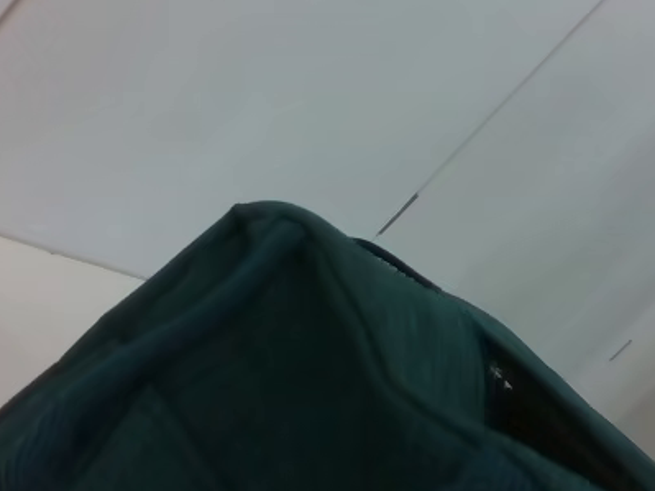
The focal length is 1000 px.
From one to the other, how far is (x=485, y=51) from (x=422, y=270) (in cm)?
23.1

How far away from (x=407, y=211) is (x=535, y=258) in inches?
10.12

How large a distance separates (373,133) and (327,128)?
0.045m

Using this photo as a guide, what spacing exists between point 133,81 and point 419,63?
205mm

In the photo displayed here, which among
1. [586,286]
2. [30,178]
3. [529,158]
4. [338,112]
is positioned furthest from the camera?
[586,286]

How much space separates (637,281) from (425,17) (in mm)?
707

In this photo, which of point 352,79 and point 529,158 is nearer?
point 352,79

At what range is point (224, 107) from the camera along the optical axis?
0.560 metres

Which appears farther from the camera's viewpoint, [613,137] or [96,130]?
[613,137]

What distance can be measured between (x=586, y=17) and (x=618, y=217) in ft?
1.158

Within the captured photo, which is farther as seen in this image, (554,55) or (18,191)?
(554,55)

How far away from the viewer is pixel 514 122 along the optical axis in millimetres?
762

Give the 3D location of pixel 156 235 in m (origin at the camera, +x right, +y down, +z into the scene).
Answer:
(-0.102, -0.006, 0.607)

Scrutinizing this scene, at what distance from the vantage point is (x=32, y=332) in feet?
1.584

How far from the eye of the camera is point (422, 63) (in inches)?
25.21

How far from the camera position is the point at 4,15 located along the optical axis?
440 mm

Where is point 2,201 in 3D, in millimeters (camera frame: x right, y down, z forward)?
(-164, -22, 517)

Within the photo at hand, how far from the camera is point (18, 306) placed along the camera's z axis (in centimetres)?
49.4

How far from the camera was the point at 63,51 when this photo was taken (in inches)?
18.53

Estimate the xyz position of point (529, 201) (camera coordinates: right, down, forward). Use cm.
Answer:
(17.8, -3.9, 87.6)

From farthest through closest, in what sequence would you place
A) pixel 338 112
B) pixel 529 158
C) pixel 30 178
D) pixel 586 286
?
pixel 586 286 > pixel 529 158 > pixel 338 112 > pixel 30 178

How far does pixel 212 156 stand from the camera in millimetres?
584

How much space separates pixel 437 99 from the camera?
67.9 cm
